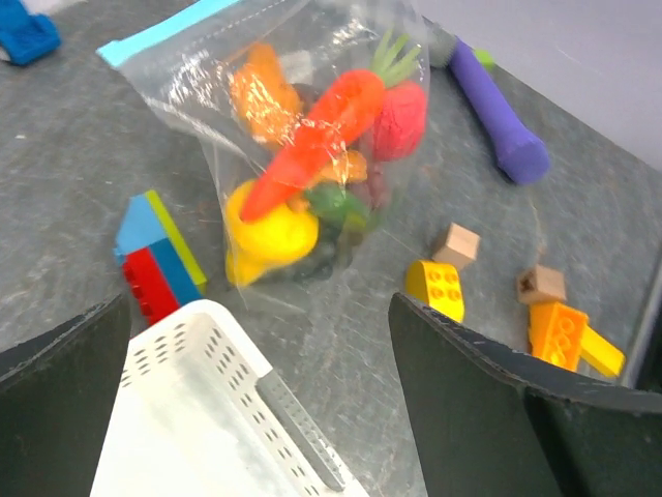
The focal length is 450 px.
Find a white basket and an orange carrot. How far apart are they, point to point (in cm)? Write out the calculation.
White basket: pixel (199, 440), depth ~ 32.6 cm
Orange carrot: pixel (344, 111), depth ~ 30.2 cm
Offset across the image ~ 25.4 cm
Depth offset = 32.6 - 30.2 = 2.4 cm
Distance = sqrt(offset across the image**2 + depth offset**2) = sqrt(25.4**2 + 2.4**2) = 25.5 cm
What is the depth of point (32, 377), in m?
0.085
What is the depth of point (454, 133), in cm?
54.3
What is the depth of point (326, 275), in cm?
40.2
